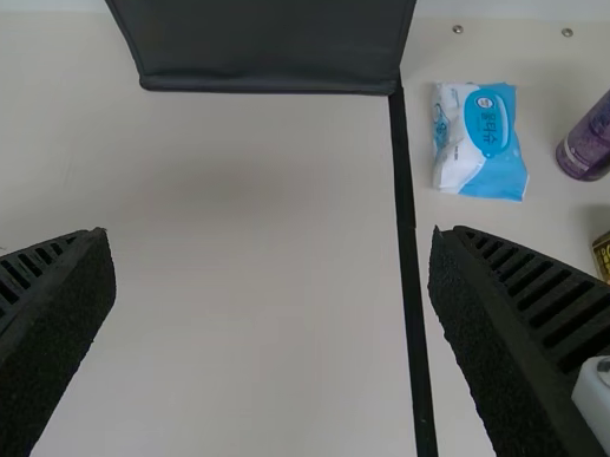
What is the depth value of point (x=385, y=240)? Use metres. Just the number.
0.465
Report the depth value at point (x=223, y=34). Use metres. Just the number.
0.454
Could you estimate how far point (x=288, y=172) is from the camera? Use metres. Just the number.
0.491
